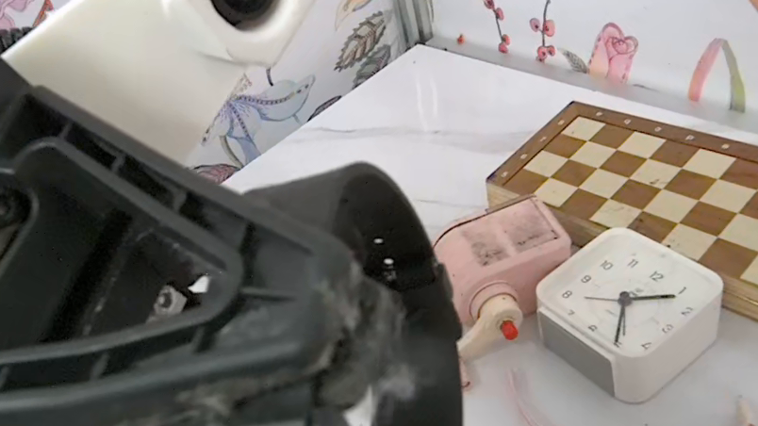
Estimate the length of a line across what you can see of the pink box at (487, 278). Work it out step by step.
Actual size ≈ 7.9 cm
Opposite edges: (441, 234), (526, 315)
Size in the image = √((526 - 441)² + (315 - 234)²) = 117 px
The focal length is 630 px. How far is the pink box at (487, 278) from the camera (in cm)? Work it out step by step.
Distance = focal length × actual size / size in the image = 630 × 7.9 / 117 = 42.5 cm
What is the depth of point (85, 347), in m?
0.083
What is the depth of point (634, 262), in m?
0.413
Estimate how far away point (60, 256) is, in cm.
9.9
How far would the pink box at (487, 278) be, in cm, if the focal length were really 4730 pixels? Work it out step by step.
Distance = focal length × actual size / size in the image = 4730 × 7.9 / 117 = 319.4 cm
